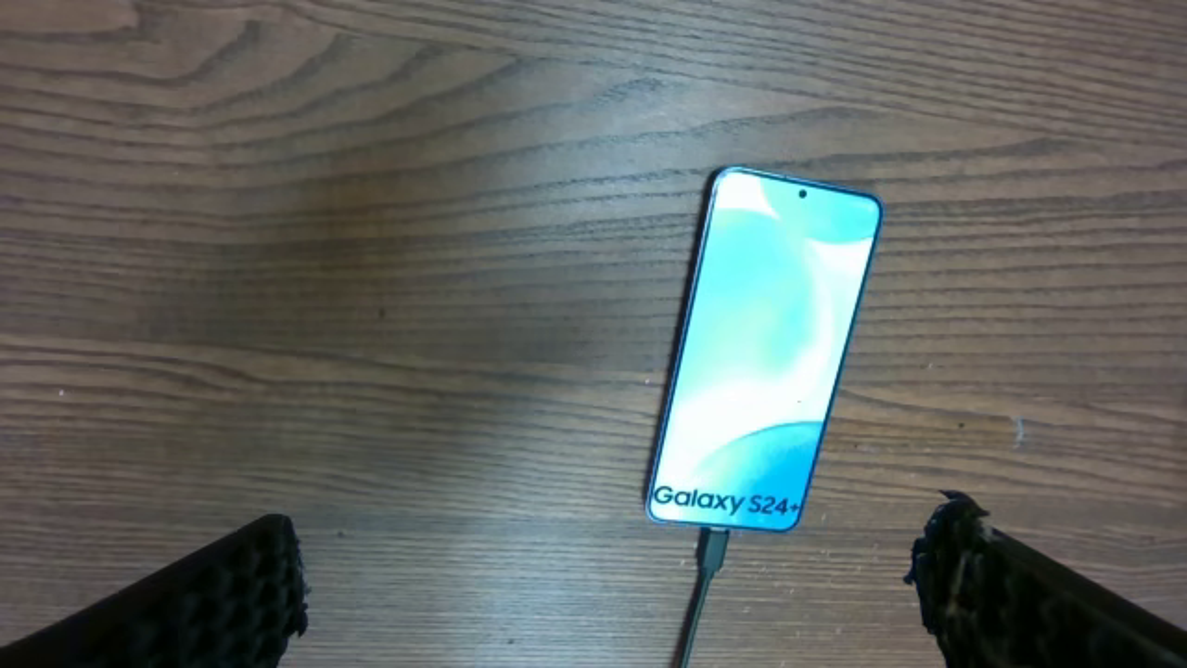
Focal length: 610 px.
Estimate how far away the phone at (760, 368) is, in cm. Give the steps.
True size ≈ 15.7 cm
Endpoints: (727, 528), (800, 181)
Size in the image = √((800 - 727)² + (528 - 181)²) = 355 px
Distance from the camera = focal length × true size / size in the image = 610 × 15.7 / 355 = 27.0 cm
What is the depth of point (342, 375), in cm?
24.7
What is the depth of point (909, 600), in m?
0.31
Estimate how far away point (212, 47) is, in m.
0.21
